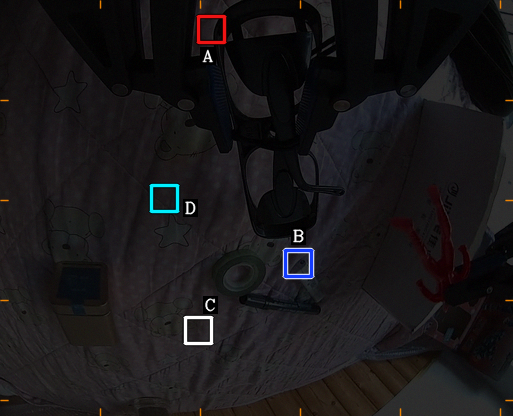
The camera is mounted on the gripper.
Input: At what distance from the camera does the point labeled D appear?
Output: I'd estimate 14.8 cm.
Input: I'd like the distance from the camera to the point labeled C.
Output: 21.4 cm or so.
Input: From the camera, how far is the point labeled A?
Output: About 11.0 cm from the camera.
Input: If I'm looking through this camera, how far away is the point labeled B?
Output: About 22.8 cm from the camera.
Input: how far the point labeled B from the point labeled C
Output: About 13.1 cm apart.
